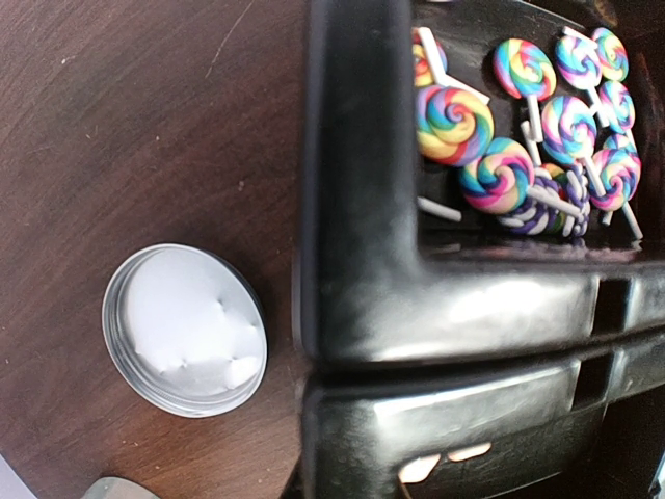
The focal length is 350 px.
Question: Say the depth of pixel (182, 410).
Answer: 15.7 centimetres.

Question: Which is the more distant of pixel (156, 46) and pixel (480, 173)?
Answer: Pixel (156, 46).

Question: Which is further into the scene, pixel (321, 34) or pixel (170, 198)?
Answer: Pixel (170, 198).

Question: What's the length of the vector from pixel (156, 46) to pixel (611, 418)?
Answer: 29.7 centimetres.

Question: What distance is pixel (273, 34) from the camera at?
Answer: 14.0 centimetres.

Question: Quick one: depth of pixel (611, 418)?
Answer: 12.7 centimetres.

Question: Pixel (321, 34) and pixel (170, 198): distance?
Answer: 13.3 centimetres.

